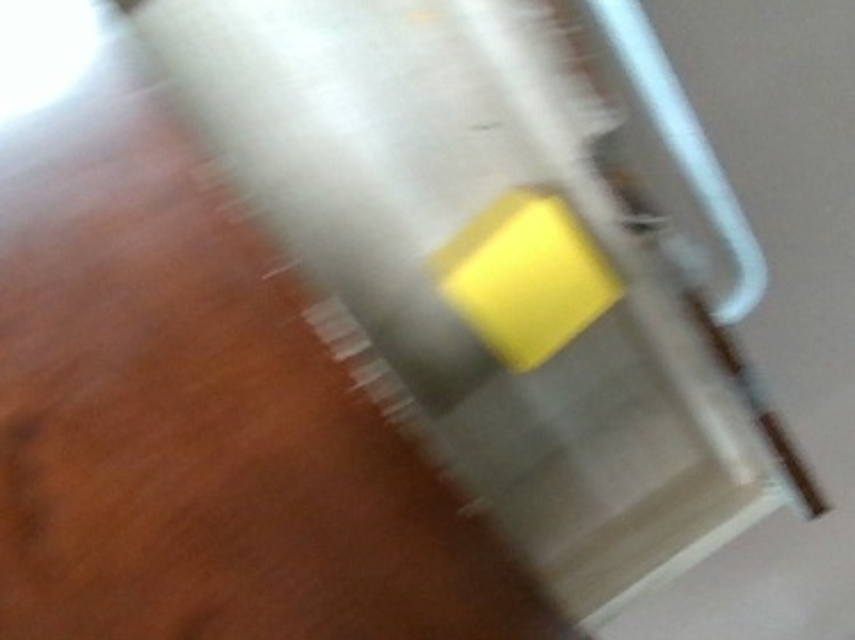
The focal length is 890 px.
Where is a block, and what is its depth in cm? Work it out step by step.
Position in the image: (531, 277)
Edge pixels: (477, 217), (575, 334)
Size in pixels = sqrt((575 - 477)^2 + (334 - 217)^2) = 153 px
True size: about 6.1 cm
Distance from the camera = focal length * true size / size in pixels = 890 * 6.1 / 153 = 35.5 cm
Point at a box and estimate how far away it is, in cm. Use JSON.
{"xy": [33, 440], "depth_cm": 28.2}
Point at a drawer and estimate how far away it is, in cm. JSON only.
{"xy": [373, 140], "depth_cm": 35.6}
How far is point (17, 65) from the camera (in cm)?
24.5
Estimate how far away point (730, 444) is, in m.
0.383
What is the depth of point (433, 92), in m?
0.352
